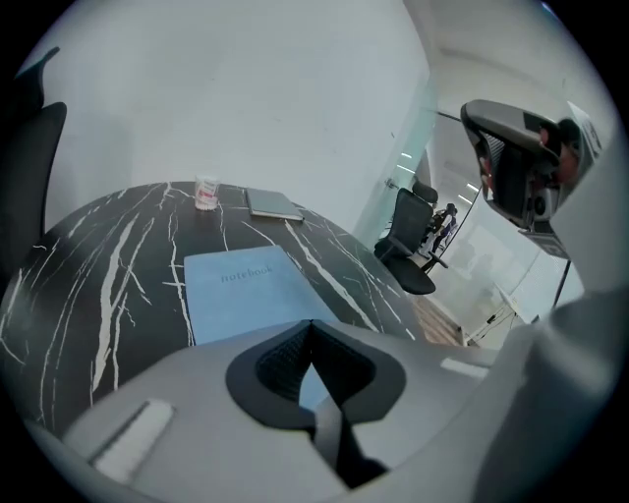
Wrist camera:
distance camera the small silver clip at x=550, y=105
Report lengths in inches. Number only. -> small silver clip not visible
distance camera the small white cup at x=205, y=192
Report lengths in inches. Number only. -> 10.8
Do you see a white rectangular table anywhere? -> no
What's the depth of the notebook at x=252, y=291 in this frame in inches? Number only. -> 7.0
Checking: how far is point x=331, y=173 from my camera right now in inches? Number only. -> 34.6
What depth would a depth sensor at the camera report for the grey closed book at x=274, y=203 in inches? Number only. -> 17.5
